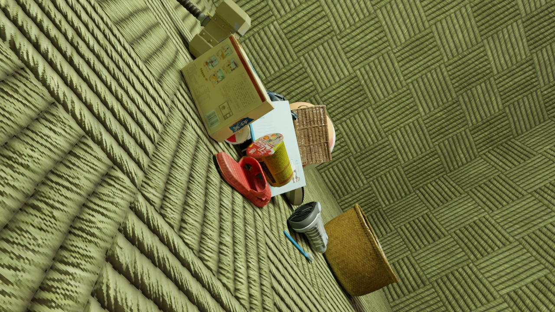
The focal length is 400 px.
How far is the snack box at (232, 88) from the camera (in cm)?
91.7
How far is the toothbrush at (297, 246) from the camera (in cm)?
108.4
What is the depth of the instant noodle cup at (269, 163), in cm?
100.0
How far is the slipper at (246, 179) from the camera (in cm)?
89.9
